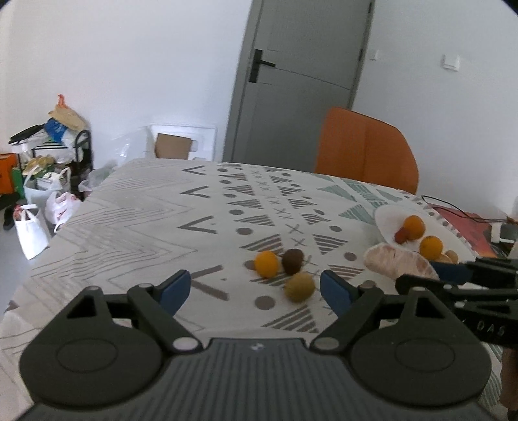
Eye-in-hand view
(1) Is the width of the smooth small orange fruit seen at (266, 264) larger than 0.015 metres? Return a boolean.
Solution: True
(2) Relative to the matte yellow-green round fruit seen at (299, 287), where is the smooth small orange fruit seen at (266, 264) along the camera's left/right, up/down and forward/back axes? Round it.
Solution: Left by 0.03 metres / up by 0.02 metres / forward by 0.02 metres.
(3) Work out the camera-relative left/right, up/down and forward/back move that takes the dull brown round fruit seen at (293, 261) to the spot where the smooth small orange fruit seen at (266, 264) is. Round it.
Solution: Left by 0.03 metres / down by 0.00 metres / back by 0.01 metres.
